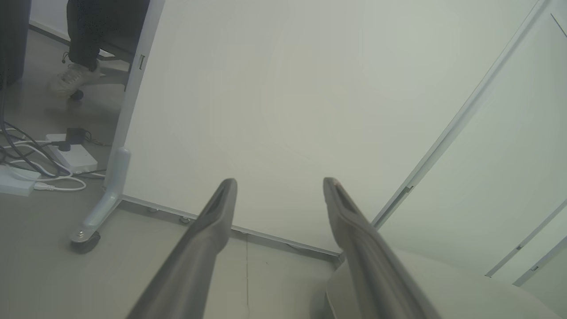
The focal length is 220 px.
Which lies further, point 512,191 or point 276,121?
point 512,191

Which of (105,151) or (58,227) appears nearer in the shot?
(58,227)

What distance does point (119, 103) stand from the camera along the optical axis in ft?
4.739

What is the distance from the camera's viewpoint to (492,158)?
902 mm

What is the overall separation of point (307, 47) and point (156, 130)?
1.599 feet

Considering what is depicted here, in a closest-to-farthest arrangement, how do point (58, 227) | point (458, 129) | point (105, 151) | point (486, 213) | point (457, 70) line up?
point (58, 227) → point (457, 70) → point (458, 129) → point (105, 151) → point (486, 213)

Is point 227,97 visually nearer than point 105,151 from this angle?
Yes

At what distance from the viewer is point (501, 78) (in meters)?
0.728

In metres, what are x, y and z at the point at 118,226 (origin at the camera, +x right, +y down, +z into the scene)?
(-0.539, 0.182, 0.675)

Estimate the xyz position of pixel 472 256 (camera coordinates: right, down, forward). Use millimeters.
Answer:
(1111, 519, 1247)

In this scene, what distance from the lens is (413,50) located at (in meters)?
0.638

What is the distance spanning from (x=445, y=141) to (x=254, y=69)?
765mm

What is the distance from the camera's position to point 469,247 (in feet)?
3.926

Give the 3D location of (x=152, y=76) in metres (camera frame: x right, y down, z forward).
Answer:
(-0.348, -0.244, 0.549)

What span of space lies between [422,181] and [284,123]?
25.82 inches

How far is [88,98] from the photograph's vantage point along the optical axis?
4.245 feet

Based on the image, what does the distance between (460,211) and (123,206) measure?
1.457 m

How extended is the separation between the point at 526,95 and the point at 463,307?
0.835 meters

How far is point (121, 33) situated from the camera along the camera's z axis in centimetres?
108.0

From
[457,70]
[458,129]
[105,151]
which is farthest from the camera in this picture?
[105,151]

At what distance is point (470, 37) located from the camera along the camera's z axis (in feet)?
2.099

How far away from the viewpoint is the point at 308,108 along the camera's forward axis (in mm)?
668

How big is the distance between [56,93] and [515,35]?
1998 millimetres
